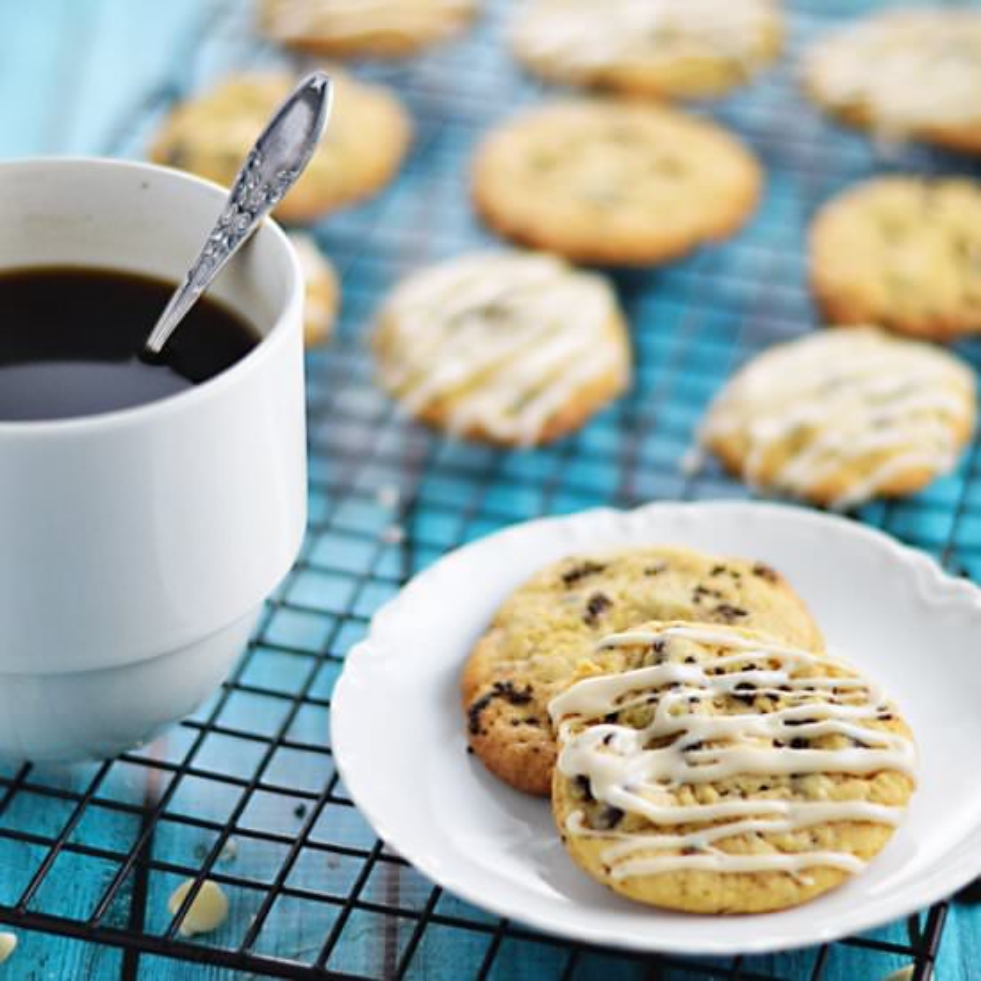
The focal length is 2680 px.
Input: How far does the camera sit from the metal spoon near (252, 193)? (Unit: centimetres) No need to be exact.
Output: around 52 cm
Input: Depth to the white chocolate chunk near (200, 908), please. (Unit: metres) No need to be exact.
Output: around 0.53 m
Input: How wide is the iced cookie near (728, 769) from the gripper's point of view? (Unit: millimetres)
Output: around 65 mm
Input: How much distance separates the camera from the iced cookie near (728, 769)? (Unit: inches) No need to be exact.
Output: around 19 in
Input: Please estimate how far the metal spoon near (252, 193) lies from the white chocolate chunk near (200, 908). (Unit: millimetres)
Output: around 142 mm
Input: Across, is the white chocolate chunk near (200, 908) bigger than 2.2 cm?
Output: no
